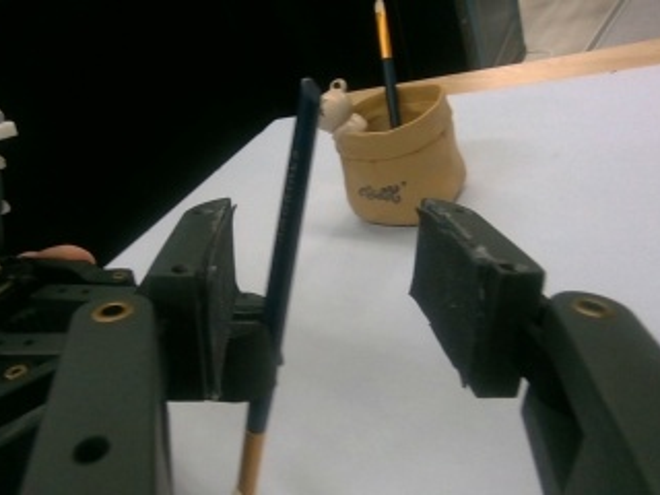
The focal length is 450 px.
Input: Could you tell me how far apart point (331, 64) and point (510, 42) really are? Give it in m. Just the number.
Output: 0.943
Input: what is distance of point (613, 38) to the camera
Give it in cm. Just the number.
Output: 198.8
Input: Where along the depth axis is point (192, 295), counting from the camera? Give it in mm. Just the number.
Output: 75
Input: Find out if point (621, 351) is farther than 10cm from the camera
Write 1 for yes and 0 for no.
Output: 0
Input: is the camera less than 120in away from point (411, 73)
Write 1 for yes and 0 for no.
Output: 1
